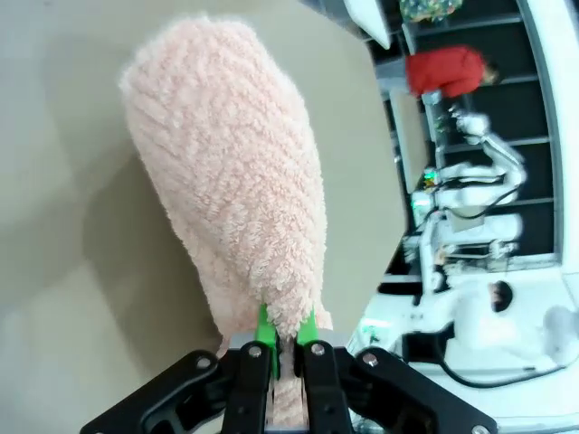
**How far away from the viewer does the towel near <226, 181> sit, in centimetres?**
11.9 cm or so.

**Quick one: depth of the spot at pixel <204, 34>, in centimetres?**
Its depth is about 11.2 cm.

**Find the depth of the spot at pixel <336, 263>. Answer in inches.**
I'd estimate 20.3 in.

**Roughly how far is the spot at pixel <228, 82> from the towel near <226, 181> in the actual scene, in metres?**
They're about 0.038 m apart.

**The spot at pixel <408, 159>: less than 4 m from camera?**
Yes.

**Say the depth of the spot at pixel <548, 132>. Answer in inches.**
About 133.2 in from the camera.

